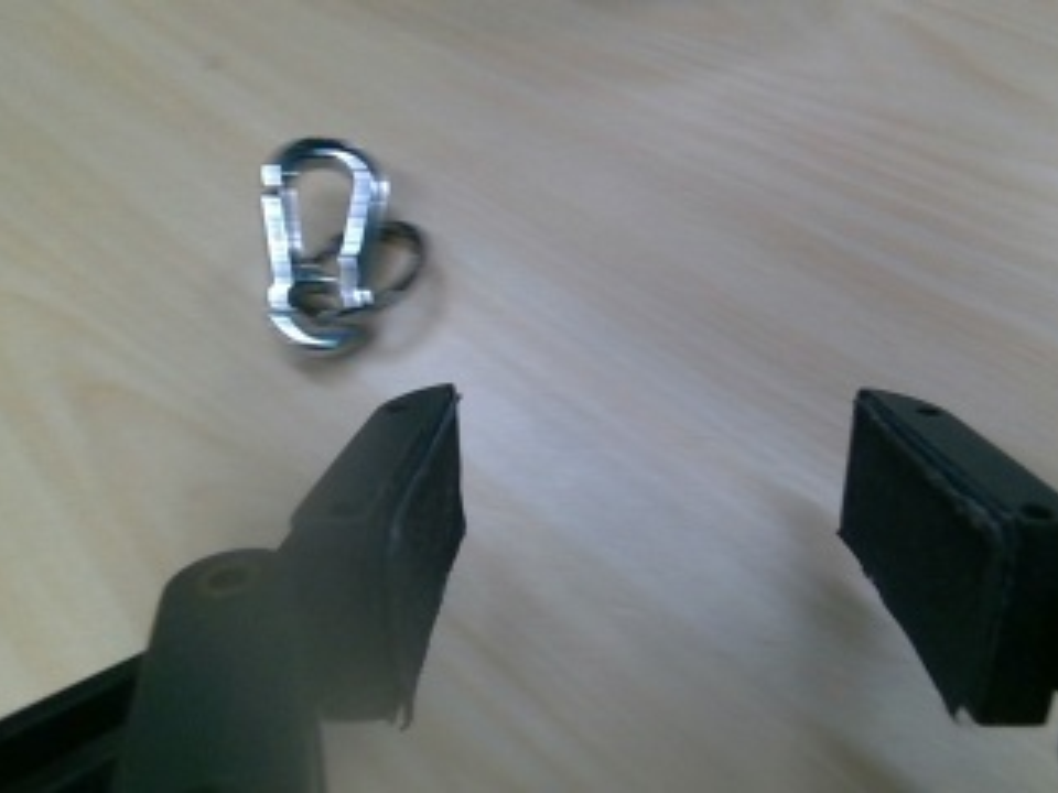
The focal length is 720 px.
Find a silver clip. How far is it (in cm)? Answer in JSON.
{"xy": [322, 295], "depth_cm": 15.4}
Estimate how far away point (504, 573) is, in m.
0.126
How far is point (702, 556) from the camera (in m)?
0.123
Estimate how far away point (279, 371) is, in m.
0.149
